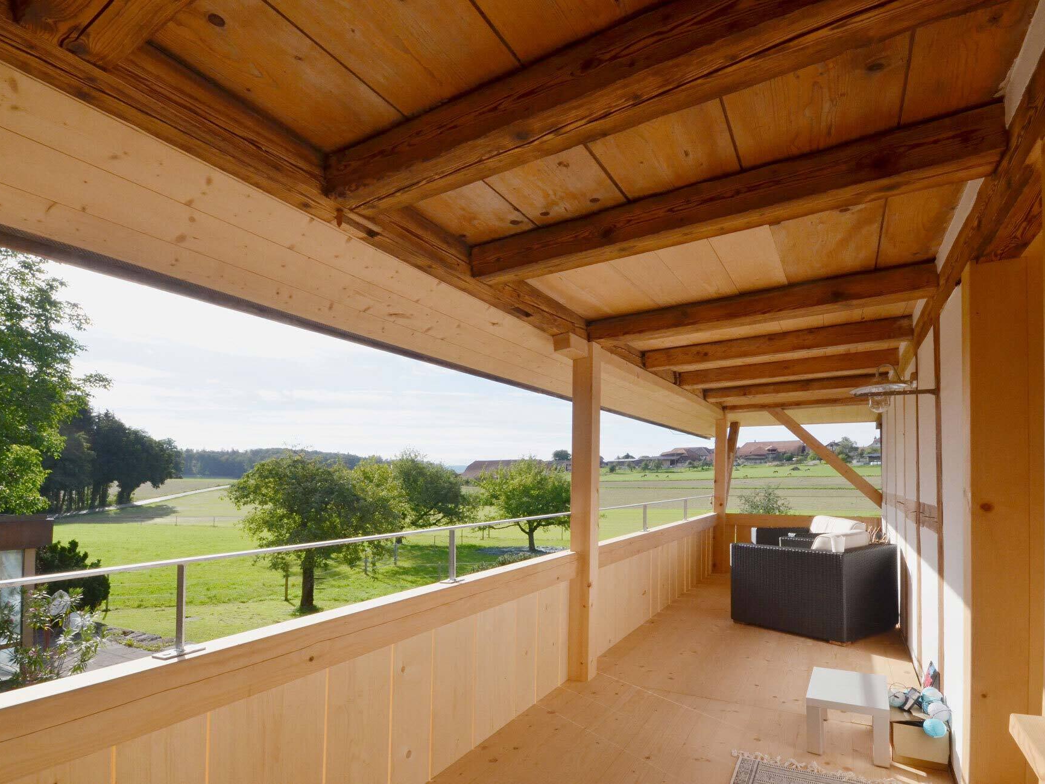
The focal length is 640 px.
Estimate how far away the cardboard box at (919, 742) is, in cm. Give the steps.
Opposite edges: (891, 743), (950, 743)
Real size ≈ 25.4 cm
Size in the image = 950 - 891 = 59 px
Depth = focal length × real size / size in the image = 640 × 25.4 / 59 = 275.5 cm
